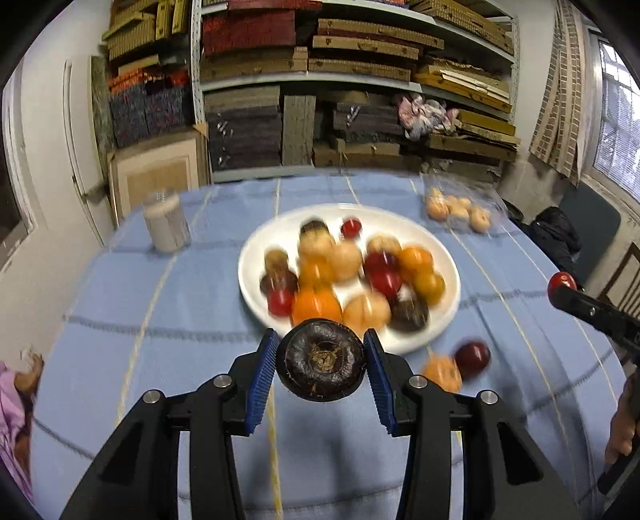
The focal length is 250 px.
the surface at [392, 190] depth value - 51.7 cm
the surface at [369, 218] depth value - 36.7 cm
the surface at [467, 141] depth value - 106.7 cm
